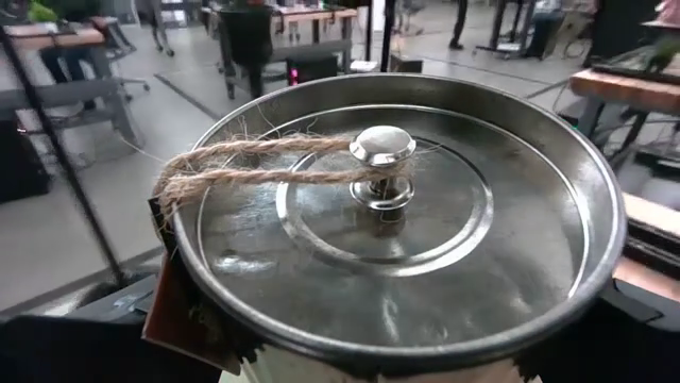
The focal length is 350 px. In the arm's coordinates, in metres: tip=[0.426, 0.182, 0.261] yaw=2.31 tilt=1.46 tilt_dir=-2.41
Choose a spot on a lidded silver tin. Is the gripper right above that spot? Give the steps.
Lidded silver tin: pixel (393, 213)
Spot straight below the gripper: (374, 254)
Offset right in the picture ≈ 0.003 m
Offset up in the picture ≈ -0.006 m (measured parallel to the ground, though from here the point appears above the landing spot)
Picture right, in the arm's axes = (cos(yaw), sin(yaw)) = (cos(2.31), sin(2.31)) = (-0.674, 0.739)
Picture up, in the arm's axes = (-sin(yaw), cos(yaw)) = (-0.739, -0.674)
Move = offset right * picture right + offset up * picture up = 0.003 * (-0.674, 0.739) + (-0.006) * (-0.739, -0.674) = (0.002, 0.006) m
Goal = tip + move = (0.426, 0.182) + (0.002, 0.006) = (0.428, 0.188) m
Distance to move = sqrt(0.002^2 + 0.006^2) = 0.006 m
Lined up (within 0.02 m)? 0.006 < 0.02, so yes
